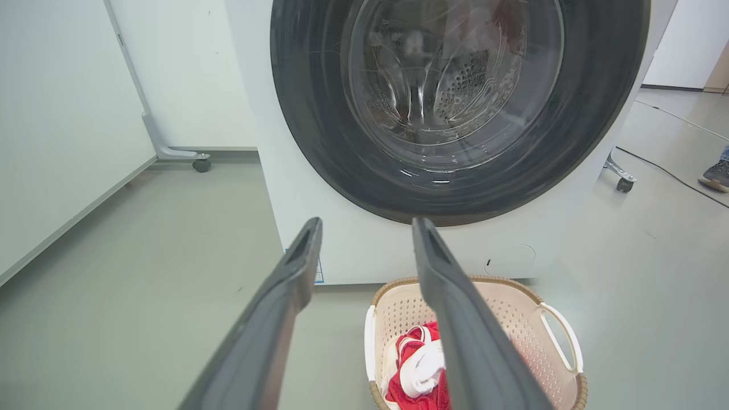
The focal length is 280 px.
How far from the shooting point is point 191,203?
0.946 metres

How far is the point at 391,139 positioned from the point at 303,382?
453 mm

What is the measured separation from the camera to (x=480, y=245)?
0.566 metres

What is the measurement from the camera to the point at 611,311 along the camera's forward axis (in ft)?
2.028

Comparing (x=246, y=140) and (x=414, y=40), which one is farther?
(x=246, y=140)

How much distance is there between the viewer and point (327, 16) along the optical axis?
32.9 centimetres

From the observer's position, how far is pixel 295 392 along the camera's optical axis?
1.552 ft

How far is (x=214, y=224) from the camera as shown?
0.852 metres

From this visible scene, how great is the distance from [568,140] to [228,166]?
47.30 inches

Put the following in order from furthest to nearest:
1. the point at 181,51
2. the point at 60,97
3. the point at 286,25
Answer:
the point at 181,51 → the point at 60,97 → the point at 286,25

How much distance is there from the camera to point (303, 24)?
0.334m

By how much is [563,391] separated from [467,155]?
1.260ft

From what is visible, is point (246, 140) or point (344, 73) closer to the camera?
point (344, 73)

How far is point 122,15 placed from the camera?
2.712 ft

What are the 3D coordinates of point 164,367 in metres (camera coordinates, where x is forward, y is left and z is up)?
(0.493, 0.367, -0.279)

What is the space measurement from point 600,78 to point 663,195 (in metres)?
1.145

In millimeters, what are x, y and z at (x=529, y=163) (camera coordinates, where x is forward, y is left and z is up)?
(449, -275, 89)
